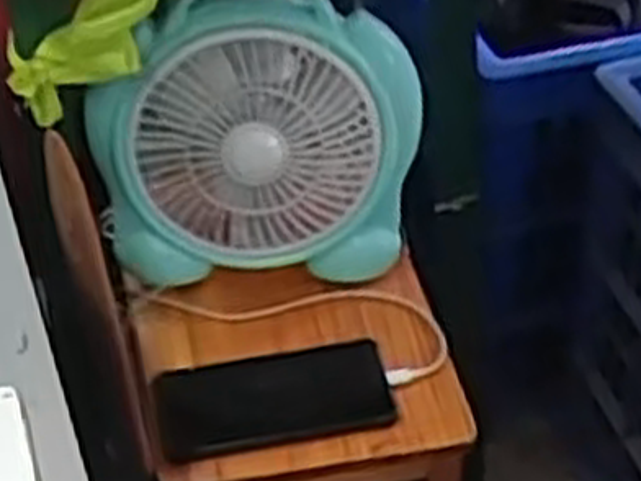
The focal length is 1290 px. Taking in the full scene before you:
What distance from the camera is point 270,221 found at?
37.70 inches

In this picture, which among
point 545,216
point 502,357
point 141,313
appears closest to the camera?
point 141,313

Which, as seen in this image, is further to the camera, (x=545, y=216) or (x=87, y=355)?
(x=545, y=216)

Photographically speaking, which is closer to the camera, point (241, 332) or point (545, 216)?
point (241, 332)

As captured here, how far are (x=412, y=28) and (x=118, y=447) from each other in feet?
1.548

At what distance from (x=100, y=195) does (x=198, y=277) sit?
0.106m

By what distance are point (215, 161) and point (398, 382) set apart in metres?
0.205

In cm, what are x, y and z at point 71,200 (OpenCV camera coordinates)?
(-13.5, -2.2, 69.3)

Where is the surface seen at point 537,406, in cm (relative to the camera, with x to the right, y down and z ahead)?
(23.9, 18.3, 145.3)

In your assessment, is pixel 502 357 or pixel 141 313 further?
pixel 502 357

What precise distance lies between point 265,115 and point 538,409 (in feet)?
2.185

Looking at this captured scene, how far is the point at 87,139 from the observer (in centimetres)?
96.4

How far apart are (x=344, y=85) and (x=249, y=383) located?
243 millimetres

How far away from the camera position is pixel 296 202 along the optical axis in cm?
94.8

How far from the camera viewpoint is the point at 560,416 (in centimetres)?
146.6

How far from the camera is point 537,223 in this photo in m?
1.252

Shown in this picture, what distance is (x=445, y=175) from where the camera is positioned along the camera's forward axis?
1141 mm

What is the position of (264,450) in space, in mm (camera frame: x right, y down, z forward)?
(-38, 142, 875)

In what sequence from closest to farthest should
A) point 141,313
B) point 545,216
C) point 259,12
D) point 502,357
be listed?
point 259,12, point 141,313, point 545,216, point 502,357

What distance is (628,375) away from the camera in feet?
3.879

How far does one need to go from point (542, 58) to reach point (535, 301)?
336 mm

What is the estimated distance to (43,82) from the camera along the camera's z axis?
2.717 ft

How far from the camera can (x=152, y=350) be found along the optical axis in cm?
94.9
